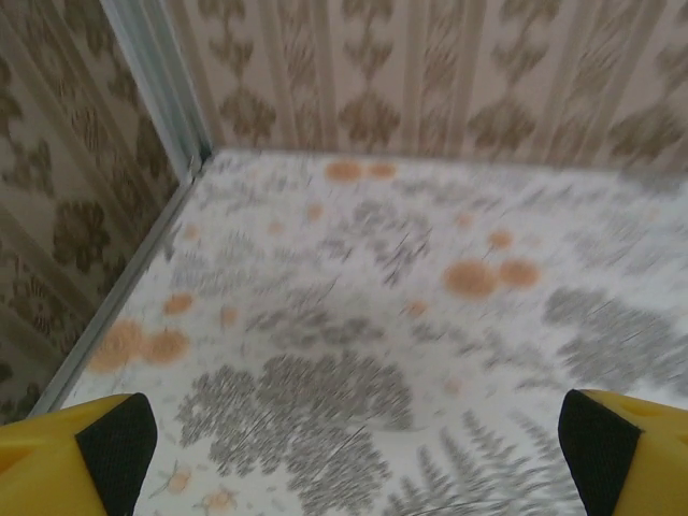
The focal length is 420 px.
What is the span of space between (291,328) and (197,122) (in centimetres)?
30.1

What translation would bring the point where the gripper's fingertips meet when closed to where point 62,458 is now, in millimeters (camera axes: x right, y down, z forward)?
(-48, -2, -27)

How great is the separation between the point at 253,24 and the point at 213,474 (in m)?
0.391

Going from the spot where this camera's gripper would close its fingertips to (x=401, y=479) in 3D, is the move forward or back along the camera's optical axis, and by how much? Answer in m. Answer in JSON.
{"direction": "forward", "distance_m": 0.152}

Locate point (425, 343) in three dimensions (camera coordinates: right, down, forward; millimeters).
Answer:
(56, 62, 305)

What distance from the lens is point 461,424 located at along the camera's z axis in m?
0.266

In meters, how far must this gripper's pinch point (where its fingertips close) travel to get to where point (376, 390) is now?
0.198

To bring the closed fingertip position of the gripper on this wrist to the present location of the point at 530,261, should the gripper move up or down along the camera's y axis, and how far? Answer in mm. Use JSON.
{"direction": "up", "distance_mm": 32}

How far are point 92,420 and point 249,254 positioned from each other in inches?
11.80

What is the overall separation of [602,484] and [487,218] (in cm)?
32.6

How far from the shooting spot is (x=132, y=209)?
43.9cm

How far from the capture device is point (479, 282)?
1.112ft

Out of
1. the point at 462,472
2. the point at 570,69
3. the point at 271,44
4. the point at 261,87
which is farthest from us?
the point at 261,87

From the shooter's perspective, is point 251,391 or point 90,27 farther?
point 90,27

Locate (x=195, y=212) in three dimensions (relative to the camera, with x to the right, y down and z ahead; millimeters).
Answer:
(-151, -46, 413)

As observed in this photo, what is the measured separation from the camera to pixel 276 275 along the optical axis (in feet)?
1.162

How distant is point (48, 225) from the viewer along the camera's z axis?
0.340 meters

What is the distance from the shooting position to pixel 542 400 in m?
0.273

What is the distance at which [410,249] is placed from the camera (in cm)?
36.5

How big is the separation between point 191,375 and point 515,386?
0.225 m

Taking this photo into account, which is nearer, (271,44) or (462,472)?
(462,472)

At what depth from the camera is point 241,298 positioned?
0.340m

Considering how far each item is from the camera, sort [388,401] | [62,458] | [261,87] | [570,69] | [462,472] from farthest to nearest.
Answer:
[261,87] > [570,69] > [388,401] > [462,472] > [62,458]

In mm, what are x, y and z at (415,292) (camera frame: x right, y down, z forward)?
(54, 27, 335)

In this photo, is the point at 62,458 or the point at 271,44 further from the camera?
the point at 271,44

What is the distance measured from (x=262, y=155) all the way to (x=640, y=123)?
391mm

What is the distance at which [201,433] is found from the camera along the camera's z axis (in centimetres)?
27.0
